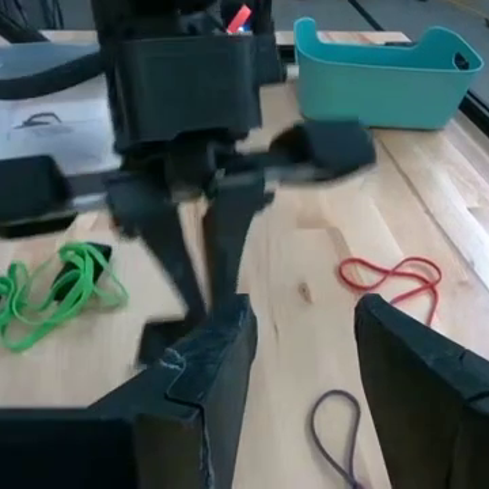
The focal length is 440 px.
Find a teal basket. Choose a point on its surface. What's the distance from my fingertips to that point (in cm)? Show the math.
Where the fingertips would meet: pixel (312, 315), depth ≈ 10.9 cm
Teal basket: pixel (394, 86), depth ≈ 46.8 cm
Forward = object depth − fingertip depth = 46.8 − 10.9 = 35.9 cm
Right of the fingertips ≈ 12.2 cm
Down from the fingertips ≈ -18.2 cm
Distance = √(forward² + right² + down²) = √(35.9² + 12.2² + (-18.2)²) = 42.1 cm
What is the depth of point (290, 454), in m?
0.24
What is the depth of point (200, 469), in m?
0.05
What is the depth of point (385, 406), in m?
0.09
